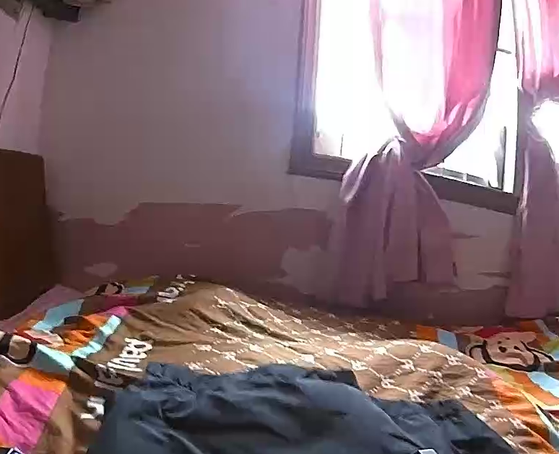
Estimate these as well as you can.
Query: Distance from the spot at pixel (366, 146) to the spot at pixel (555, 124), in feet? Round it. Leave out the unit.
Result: 3
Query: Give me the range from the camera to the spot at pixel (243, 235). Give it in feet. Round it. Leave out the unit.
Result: 5
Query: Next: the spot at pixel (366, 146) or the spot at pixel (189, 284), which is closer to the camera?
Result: spot at pixel (189, 284)
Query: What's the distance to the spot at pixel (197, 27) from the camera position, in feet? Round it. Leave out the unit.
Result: 5
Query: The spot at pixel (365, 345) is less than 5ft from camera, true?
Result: yes
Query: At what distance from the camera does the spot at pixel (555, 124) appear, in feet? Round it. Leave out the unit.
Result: 5
